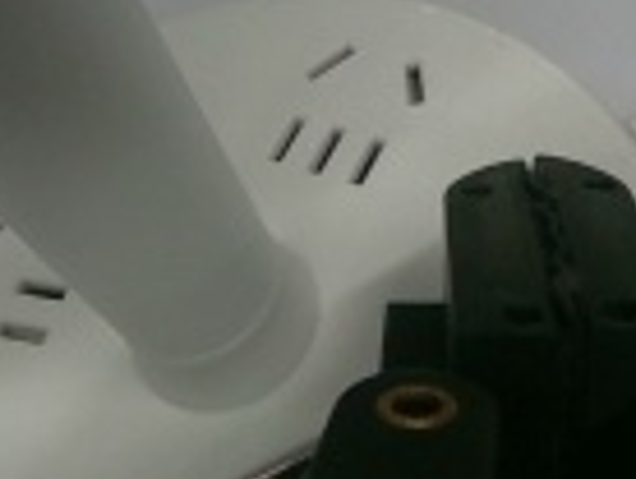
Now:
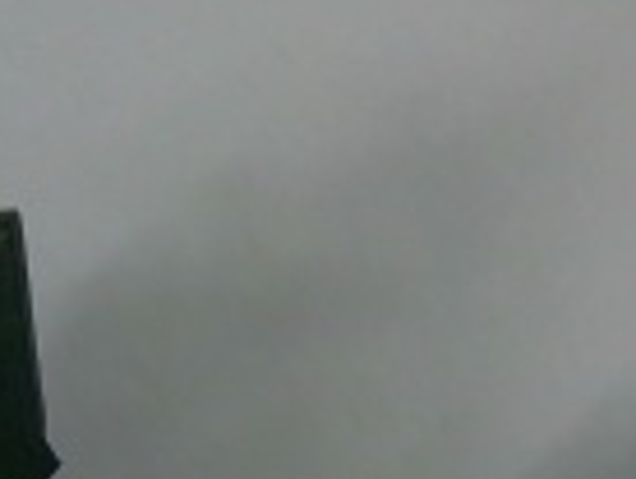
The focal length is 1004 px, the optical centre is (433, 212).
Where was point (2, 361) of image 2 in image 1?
on the gripper
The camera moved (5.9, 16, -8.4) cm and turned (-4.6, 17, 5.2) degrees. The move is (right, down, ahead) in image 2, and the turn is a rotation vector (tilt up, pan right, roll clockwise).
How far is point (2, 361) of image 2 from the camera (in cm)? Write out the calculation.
Match in image 1: it moves with the camera, so can't triangulate
Depth by eye ≈ 8.2 cm
